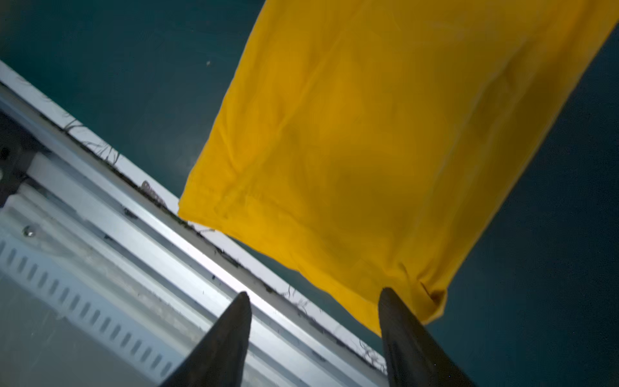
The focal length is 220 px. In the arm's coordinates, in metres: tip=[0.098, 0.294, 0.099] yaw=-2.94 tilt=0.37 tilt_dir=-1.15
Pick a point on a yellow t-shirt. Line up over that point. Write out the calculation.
Yellow t-shirt: pixel (392, 105)
Going straight down, the gripper lands at: (314, 242)
Error right in the image ~ 0.053 m
Error up in the image ~ 0.094 m
Image right, in the arm's axes = (cos(yaw), sin(yaw)) = (cos(-2.94), sin(-2.94)) = (-0.980, -0.200)
Image up, in the arm's axes = (-sin(yaw), cos(yaw)) = (0.200, -0.980)
Move = error right * image right + error up * image up = 0.053 * (-0.980, -0.200) + 0.094 * (0.200, -0.980) = (-0.033, -0.103) m
New position = tip + move = (0.098, 0.294) + (-0.033, -0.103) = (0.065, 0.191) m
Length of the move = sqrt((-0.033)**2 + (-0.103)**2) = 0.108 m
Lined up before moving (within 0.02 m)? 0.108 >= 0.02, so no
